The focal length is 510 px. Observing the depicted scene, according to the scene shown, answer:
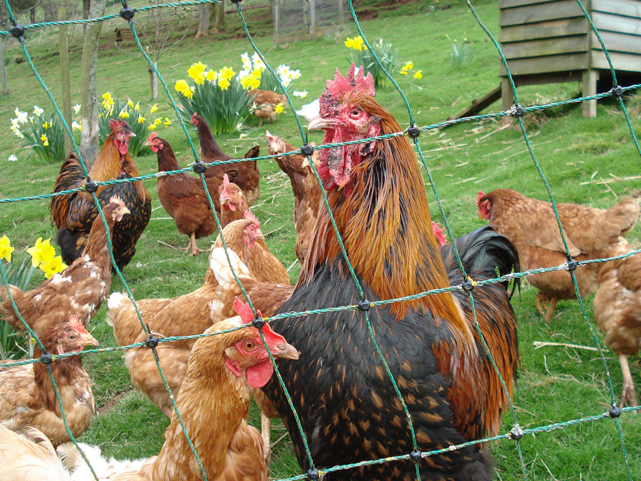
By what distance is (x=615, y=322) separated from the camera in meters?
3.47

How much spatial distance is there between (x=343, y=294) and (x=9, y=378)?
2.66m

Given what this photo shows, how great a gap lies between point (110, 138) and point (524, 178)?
547cm

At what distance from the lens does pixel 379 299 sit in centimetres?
223

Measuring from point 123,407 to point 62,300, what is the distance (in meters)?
1.08

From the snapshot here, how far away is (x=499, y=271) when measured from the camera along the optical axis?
3596mm

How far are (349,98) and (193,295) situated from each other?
2.08m

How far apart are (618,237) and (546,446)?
1826 millimetres

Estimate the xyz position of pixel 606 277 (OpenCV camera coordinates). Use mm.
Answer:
(2066, 264, 3654)

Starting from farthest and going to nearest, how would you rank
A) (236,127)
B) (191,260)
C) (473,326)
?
(236,127) > (191,260) > (473,326)

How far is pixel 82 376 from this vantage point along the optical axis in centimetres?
343

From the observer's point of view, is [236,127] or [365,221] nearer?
[365,221]

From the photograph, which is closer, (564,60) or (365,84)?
(365,84)

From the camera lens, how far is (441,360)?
2.15 m

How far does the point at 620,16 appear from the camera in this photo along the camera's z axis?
8125 millimetres

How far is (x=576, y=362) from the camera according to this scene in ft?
12.8

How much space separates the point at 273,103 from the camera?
39.2 ft

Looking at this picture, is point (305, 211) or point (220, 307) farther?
point (305, 211)

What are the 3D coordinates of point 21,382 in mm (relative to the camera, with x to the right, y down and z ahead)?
(-1992, 949, 3375)

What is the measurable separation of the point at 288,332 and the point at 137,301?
104 inches

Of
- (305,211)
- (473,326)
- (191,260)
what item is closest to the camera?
(473,326)

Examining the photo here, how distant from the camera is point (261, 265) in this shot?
14.5ft

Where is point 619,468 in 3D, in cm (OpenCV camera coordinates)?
(177, 135, 300)
